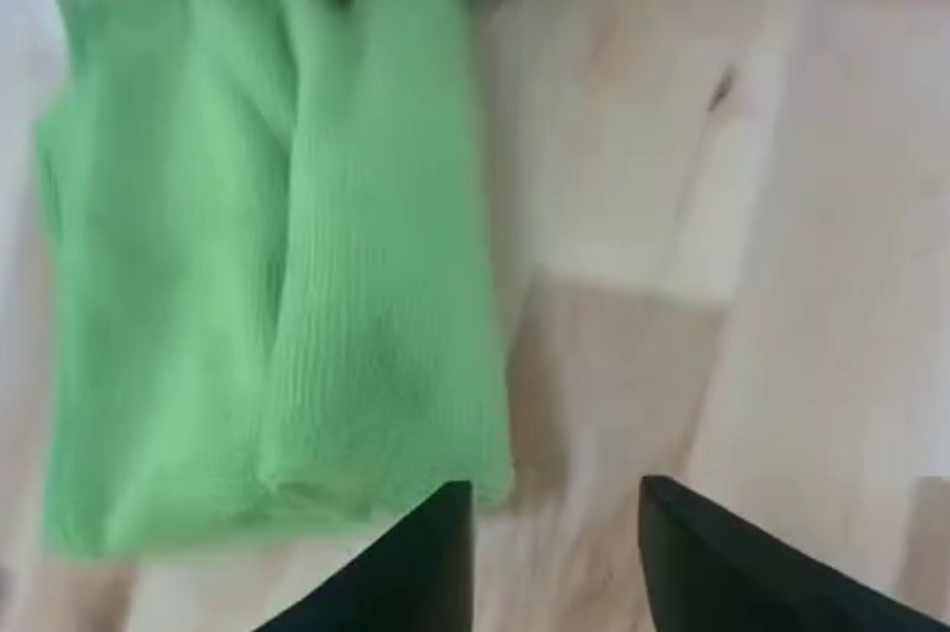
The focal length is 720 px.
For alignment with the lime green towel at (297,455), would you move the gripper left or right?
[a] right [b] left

b

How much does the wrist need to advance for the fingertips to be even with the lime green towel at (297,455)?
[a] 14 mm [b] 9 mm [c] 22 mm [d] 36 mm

d

